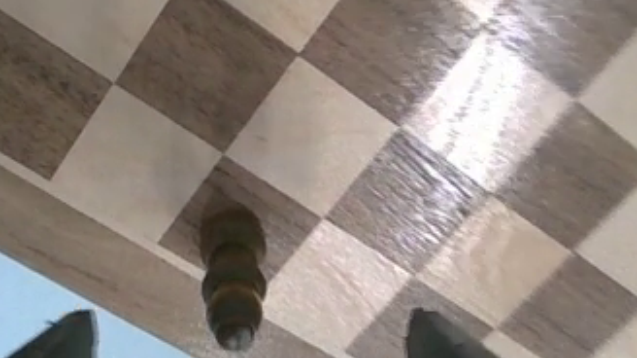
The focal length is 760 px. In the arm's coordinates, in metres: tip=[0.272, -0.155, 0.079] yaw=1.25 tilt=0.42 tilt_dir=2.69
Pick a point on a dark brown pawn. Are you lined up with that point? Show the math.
Dark brown pawn: pixel (234, 238)
Going straight down, the gripper lands at: (245, 269)
Gap right in the picture ≈ -0.003 m
Gap up in the picture ≈ -0.002 m
Picture right, in the arm's axes = (cos(yaw), sin(yaw)) = (cos(1.25), sin(1.25)) = (0.315, 0.949)
Picture up, in the arm's axes = (-sin(yaw), cos(yaw)) = (-0.949, 0.315)
Move = gap right * picture right + gap up * picture up = -0.003 * (0.315, 0.949) + (-0.002) * (-0.949, 0.315) = (0.001, -0.003) m
New position = tip + move = (0.272, -0.155) + (0.001, -0.003) = (0.273, -0.158) m
Length of the move = sqrt(0.001^2 + (-0.003)^2) = 0.003 m
Lined up (within 0.02 m)? 0.003 < 0.02, so yes
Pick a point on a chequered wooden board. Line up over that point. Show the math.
Chequered wooden board: pixel (509, 24)
Going straight down, the gripper lands at: (245, 269)
Gap right in the picture ≈ 0.060 m
Gap up in the picture ≈ 0.046 m
Picture right, in the arm's axes = (cos(yaw), sin(yaw)) = (cos(1.25), sin(1.25)) = (0.315, 0.949)
Picture up, in the arm's axes = (-sin(yaw), cos(yaw)) = (-0.949, 0.315)
Move = gap right * picture right + gap up * picture up = 0.060 * (0.315, 0.949) + 0.046 * (-0.949, 0.315) = (-0.025, 0.071) m
New position = tip + move = (0.272, -0.155) + (-0.025, 0.071) = (0.247, -0.084) m
Length of the move = sqrt((-0.025)^2 + 0.071^2) = 0.075 m
Lined up before moving (within 0.02 m)? 0.075 >= 0.02, so no
